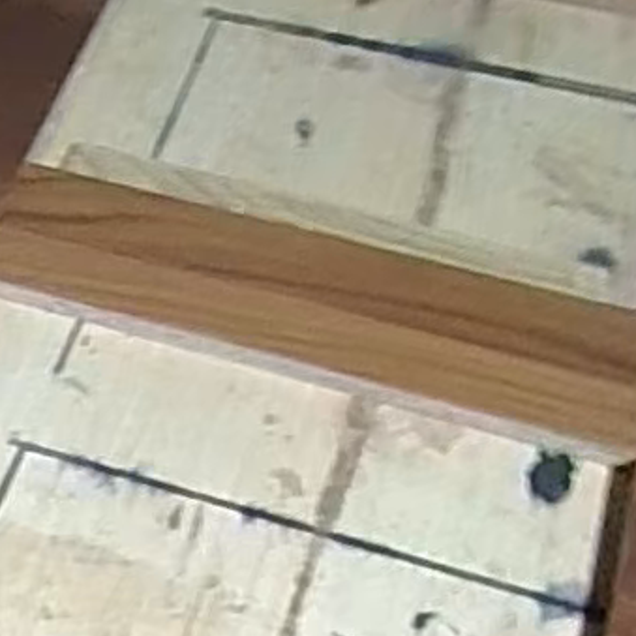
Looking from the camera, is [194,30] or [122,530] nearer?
[122,530]

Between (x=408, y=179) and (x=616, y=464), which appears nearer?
(x=616, y=464)

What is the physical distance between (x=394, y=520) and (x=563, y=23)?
263mm

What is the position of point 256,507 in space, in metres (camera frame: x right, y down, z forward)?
(-0.023, 0.070, 0.438)

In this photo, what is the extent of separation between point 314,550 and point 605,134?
0.232 metres

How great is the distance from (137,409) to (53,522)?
0.054 metres

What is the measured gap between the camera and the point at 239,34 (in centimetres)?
56.1

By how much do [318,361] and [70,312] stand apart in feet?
0.341

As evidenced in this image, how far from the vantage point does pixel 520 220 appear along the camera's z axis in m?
0.500

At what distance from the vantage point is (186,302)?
0.470 metres

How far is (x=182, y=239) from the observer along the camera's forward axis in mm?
480

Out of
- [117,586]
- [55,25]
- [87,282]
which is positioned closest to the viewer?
[117,586]

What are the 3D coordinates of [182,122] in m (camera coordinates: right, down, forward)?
(-0.062, -0.090, 0.535)

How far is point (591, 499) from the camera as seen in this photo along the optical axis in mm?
441

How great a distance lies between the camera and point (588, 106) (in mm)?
540

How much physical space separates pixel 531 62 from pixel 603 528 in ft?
0.746

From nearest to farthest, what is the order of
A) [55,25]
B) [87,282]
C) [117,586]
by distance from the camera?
[117,586]
[87,282]
[55,25]

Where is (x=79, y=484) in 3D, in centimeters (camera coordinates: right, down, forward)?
(-9.0, 6.3, 44.0)

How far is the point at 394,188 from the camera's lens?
19.89 inches

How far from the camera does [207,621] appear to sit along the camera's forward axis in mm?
415

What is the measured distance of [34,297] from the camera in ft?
1.549

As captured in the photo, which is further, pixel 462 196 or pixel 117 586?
pixel 462 196

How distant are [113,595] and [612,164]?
0.914 feet
